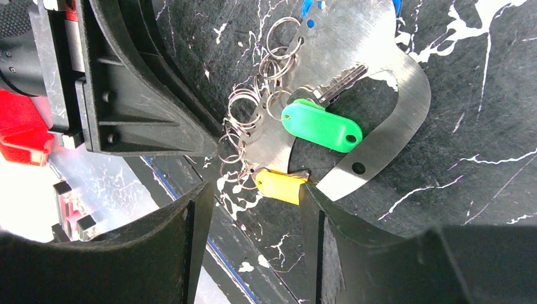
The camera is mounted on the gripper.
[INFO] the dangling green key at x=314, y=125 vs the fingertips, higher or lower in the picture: higher
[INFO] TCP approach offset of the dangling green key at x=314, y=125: 3.3 cm
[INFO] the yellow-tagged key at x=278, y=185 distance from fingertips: 5.3 cm
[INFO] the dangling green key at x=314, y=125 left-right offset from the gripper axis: 3.5 cm right
